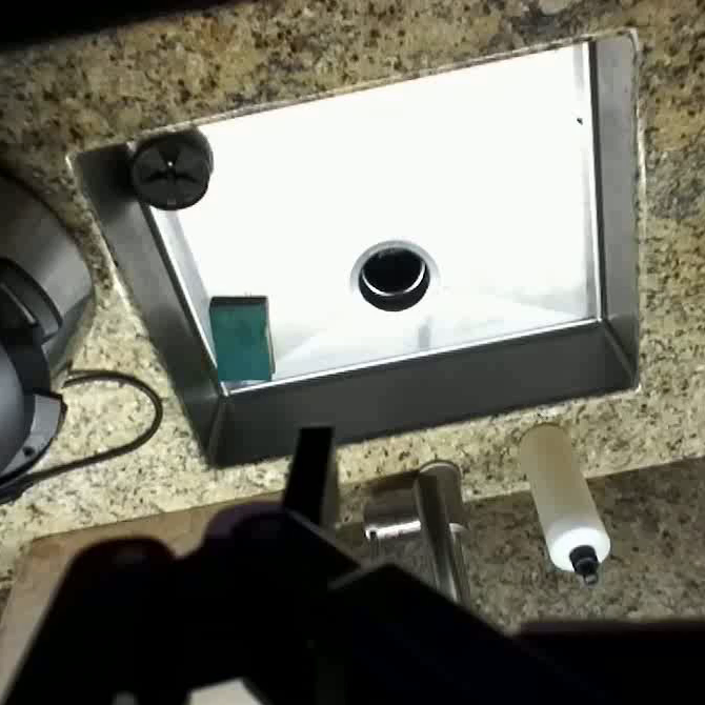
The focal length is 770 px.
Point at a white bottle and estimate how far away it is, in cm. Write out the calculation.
Position in the image: (568, 517)
Edges: (538, 513), (591, 496)
Apparent size = √((591 - 538)² + (513 - 496)²) = 56 px
True size ≈ 6.1 cm
Distance from the camera = focal length · true size / apparent size = 770 · 6.1 / 56 = 83.9 cm
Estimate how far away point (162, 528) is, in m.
0.939
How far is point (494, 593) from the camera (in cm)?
86.9
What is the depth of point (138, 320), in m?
0.823
